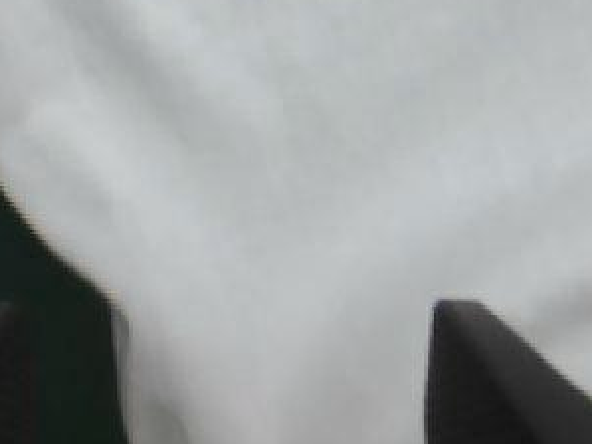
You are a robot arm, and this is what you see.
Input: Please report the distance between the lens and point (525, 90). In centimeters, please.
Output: About 18.3 centimeters
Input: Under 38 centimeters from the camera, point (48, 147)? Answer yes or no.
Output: Yes
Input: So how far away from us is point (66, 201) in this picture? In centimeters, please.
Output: About 16.2 centimeters
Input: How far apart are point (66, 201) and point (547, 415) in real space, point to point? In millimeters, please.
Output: About 94 millimeters
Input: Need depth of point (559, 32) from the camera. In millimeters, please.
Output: About 182 millimeters
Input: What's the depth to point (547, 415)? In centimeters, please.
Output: About 9.3 centimeters
